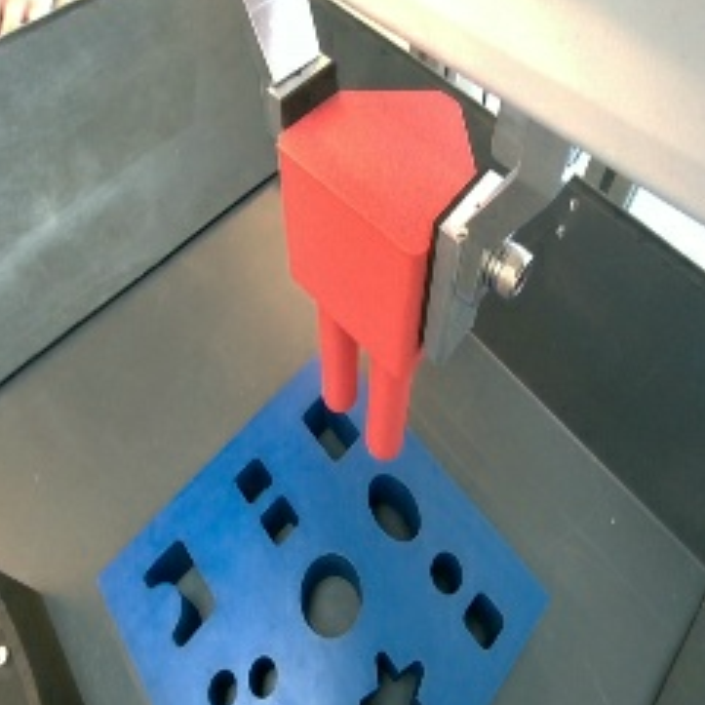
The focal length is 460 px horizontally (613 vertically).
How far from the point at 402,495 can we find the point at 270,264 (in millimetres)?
253

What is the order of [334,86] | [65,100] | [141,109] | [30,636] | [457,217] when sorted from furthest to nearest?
[141,109] > [65,100] > [30,636] > [334,86] > [457,217]

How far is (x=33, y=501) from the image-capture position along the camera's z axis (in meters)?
0.394

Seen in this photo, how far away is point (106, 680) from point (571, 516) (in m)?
0.383

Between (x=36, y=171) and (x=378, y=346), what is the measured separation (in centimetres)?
46.6

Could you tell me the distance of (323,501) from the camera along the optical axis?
1.125ft

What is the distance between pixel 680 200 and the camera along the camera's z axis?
6.2 cm

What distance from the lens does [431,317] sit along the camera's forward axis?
124mm

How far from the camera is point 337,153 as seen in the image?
0.126 metres

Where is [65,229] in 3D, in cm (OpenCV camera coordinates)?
(-29.4, -9.5, 46.2)

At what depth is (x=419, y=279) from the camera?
11.4 centimetres

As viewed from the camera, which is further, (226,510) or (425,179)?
(226,510)

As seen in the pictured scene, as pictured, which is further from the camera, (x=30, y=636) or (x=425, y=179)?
(x=30, y=636)

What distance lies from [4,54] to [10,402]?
0.245 meters

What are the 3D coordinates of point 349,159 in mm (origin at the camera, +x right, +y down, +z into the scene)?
(-1, -40, 125)

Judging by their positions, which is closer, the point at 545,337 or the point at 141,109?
the point at 545,337

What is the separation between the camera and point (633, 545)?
376 millimetres

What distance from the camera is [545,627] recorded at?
350 millimetres

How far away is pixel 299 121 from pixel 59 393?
0.418m

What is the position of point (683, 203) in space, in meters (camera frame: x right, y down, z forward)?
(0.045, -0.015, 0.062)

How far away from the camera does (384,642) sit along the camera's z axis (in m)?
0.302

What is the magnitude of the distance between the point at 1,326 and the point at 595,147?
1.745 feet

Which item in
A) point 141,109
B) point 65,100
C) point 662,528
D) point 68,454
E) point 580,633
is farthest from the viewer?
point 141,109
